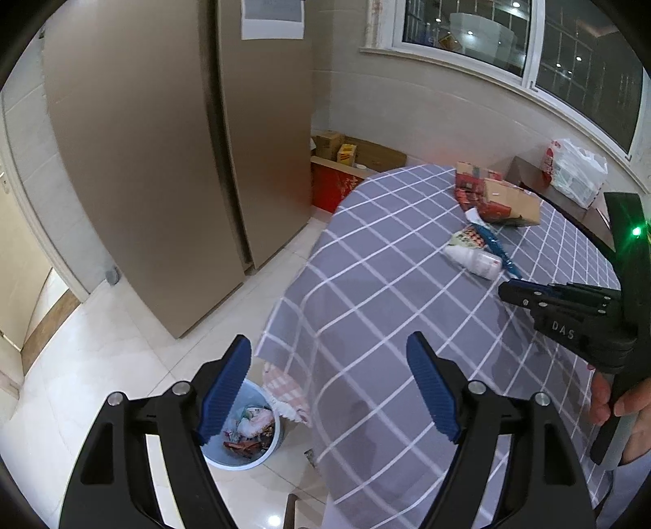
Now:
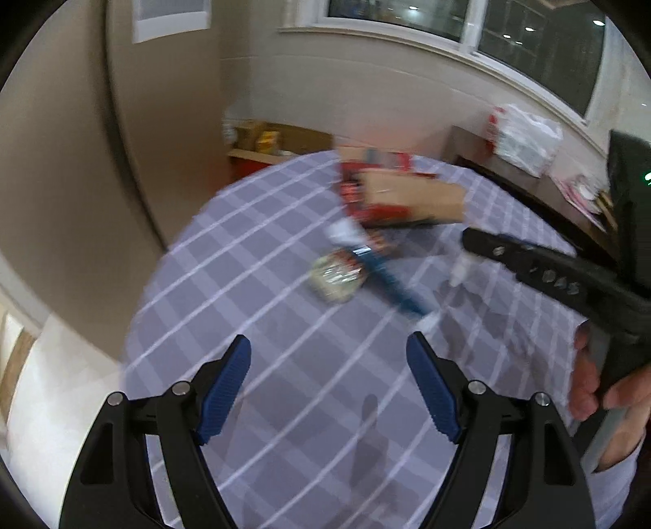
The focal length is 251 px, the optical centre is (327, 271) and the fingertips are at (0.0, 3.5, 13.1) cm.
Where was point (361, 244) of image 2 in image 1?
[483, 226]
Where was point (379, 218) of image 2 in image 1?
[492, 212]
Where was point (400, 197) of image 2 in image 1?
[504, 200]
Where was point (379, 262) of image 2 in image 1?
[494, 239]
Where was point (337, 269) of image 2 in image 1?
[467, 240]
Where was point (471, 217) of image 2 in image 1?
[540, 227]
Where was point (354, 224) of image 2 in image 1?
[476, 214]
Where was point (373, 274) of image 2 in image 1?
[490, 247]
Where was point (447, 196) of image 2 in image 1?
[530, 205]
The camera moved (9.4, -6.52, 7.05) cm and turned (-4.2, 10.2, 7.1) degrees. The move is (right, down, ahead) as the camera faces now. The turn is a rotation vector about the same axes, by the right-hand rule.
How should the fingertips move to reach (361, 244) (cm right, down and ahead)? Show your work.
In image 1: (483, 226)
Lens distortion: too large to triangulate
Depth by eye ≈ 18.3 cm
Right of the camera = (x − centre x) × depth / focal length = (361 − 327) × 18.3 / 251 = 2.5 cm
Down from the camera = (y − centre y) × depth / focal length = (244 − 271) × 18.3 / 251 = -2.0 cm
Offset = (right, down, depth) − fingertips = (2.5, -2.0, 18.3) − (0.0, 3.5, 13.1) = (2.5, -5.5, 5.2) cm
Between the fingers? no
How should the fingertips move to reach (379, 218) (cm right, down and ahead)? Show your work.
In image 1: (492, 212)
Lens distortion: too large to triangulate
Depth by eye ≈ 18.7 cm
Right of the camera ≈ 4.0 cm
Down from the camera ≈ -4.1 cm
Offset = (right, down, depth) − fingertips = (4.0, -4.1, 18.7) − (0.0, 3.5, 13.1) = (4.0, -7.6, 5.6) cm
Between the fingers? no
